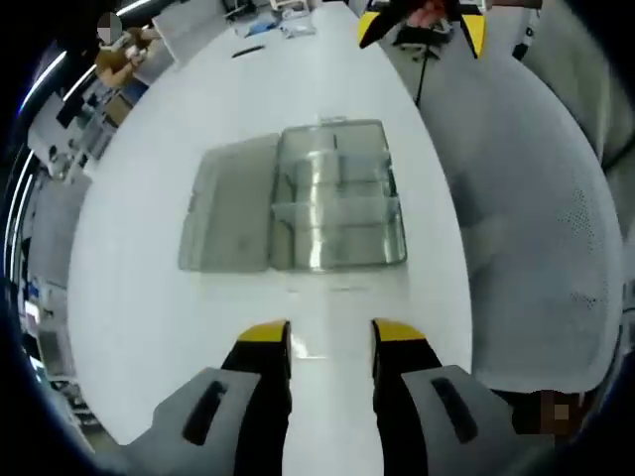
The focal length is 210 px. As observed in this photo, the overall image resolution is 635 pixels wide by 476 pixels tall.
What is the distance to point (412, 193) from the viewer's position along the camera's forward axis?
228 mm

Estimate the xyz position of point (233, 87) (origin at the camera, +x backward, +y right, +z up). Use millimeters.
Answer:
(-372, -217, 336)

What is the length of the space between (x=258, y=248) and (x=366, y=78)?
0.358 metres

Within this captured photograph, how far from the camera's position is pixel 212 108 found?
352 millimetres

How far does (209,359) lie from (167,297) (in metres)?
0.108

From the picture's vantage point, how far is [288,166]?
0.747 feet

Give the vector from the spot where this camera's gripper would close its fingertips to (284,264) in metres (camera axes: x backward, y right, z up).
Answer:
(-0.061, -0.035, 0.022)

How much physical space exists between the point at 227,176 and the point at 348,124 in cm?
15.9

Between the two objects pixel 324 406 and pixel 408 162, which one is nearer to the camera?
pixel 324 406

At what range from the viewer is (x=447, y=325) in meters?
0.175

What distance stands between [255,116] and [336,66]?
209mm

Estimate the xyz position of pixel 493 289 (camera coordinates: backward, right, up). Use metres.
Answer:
(-0.175, 0.187, -0.064)

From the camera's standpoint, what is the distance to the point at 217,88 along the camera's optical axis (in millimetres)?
389

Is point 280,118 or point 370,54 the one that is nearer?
point 280,118

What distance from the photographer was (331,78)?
327mm

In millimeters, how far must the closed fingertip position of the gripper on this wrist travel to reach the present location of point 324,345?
88

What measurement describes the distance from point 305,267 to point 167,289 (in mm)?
209

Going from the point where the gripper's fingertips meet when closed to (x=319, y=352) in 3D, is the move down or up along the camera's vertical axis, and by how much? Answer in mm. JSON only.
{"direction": "down", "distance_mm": 69}

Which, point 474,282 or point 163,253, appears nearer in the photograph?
point 474,282

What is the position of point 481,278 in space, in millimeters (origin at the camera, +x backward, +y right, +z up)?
(-194, 181, -54)

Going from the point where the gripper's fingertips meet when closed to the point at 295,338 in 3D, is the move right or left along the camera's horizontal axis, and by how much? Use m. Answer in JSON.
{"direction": "left", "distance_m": 0.029}

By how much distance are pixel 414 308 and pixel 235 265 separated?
0.180m

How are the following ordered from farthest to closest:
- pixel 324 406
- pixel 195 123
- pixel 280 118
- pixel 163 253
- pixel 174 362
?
pixel 195 123 → pixel 280 118 → pixel 163 253 → pixel 174 362 → pixel 324 406

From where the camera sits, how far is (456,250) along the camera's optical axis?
20.0 centimetres

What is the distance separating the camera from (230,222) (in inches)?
8.41

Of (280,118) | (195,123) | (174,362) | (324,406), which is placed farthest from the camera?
(195,123)

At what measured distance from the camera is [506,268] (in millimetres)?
167
